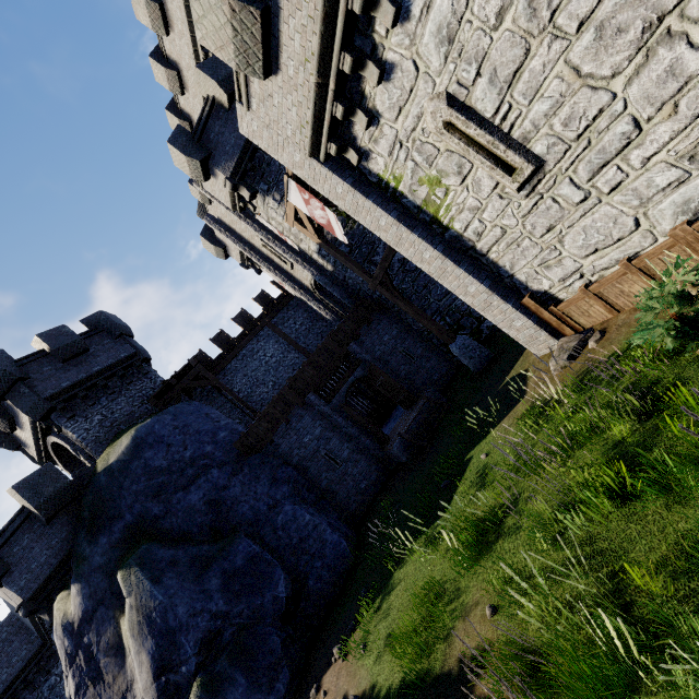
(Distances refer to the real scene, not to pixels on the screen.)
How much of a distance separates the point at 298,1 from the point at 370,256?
10.2m

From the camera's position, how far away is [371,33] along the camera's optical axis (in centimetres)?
667

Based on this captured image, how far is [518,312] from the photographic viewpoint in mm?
8945

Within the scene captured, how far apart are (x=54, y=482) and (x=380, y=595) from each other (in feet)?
44.9

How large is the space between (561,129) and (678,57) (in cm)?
153

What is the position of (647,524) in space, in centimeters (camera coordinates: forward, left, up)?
(416, -355, -209)

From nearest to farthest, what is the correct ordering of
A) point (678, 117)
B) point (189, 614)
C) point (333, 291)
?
point (678, 117)
point (189, 614)
point (333, 291)

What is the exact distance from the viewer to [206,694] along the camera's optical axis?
8.62m

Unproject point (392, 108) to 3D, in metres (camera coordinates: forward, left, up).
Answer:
(7.52, -0.93, 5.18)

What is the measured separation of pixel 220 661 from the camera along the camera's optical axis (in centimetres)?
904

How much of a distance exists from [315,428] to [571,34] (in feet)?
44.0

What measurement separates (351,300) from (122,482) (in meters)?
12.6

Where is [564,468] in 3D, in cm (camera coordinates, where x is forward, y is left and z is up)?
(579, -355, -196)

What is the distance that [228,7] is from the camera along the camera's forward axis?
6.95m

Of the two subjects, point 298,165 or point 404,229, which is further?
point 298,165

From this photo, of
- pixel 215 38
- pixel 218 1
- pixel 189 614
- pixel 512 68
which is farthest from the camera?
pixel 189 614

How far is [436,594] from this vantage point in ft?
20.0

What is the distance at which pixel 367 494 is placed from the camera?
47.1 feet

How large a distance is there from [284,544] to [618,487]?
10.1 metres

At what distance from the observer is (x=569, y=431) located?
6.30 metres

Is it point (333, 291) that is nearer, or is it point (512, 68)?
point (512, 68)

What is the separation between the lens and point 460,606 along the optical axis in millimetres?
5684
